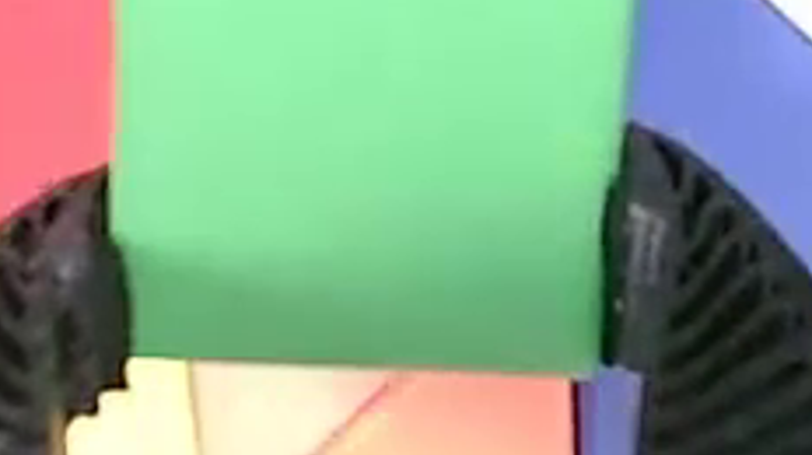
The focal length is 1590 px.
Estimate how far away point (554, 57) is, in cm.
12.0
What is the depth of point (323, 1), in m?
0.119
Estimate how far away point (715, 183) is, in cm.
12.1
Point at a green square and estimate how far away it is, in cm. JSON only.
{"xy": [369, 64], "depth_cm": 12.0}
